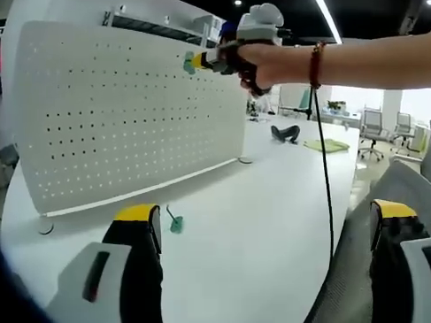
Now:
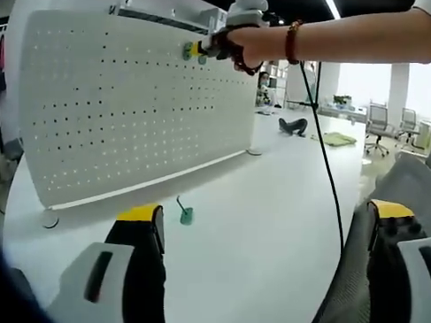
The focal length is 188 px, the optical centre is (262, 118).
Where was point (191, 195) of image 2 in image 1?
[182, 203]
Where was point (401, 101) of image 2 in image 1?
[395, 105]
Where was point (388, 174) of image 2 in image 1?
[381, 180]
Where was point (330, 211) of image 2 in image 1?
[321, 217]
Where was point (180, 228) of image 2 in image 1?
[172, 236]
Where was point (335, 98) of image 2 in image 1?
[330, 104]
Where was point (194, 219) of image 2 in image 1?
[184, 227]
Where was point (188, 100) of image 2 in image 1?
[177, 110]
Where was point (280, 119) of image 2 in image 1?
[273, 127]
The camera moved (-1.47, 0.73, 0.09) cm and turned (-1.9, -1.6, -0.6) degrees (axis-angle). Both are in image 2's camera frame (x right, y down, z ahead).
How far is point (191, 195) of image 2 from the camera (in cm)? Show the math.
Match in image 1: (182, 203)
Lens distortion: too large to triangulate
Depth by eye ~ 38.0 cm
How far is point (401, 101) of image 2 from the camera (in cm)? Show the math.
Match in image 1: (395, 105)
Lens distortion: too large to triangulate
Depth by eye ~ 432.1 cm
